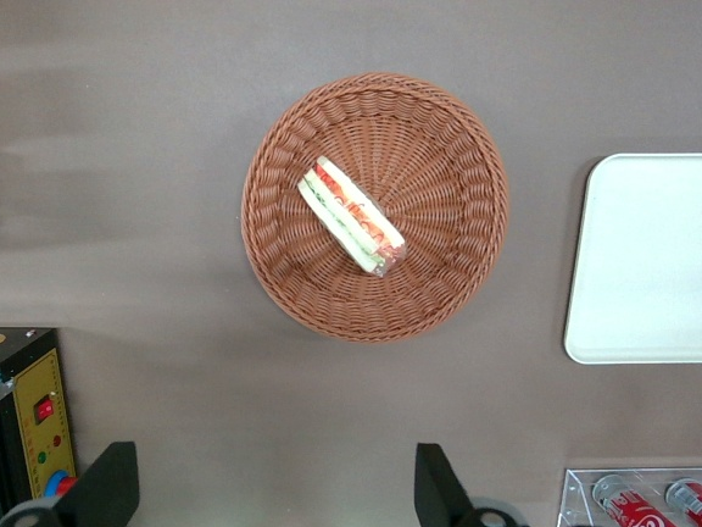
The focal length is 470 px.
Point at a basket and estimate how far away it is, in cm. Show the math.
Pixel: (397, 133)
Edge pixels: (342, 338), (407, 77)
Span in pixels = √((407 - 342)² + (338 - 77)²) = 269 px
Actual span ≈ 29.2 cm
Distance from the camera = focal length × actual span / span in pixels = 470 × 29.2 / 269 = 51.0 cm
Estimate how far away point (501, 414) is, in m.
0.65
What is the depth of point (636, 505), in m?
0.61
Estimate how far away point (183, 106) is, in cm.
54.0
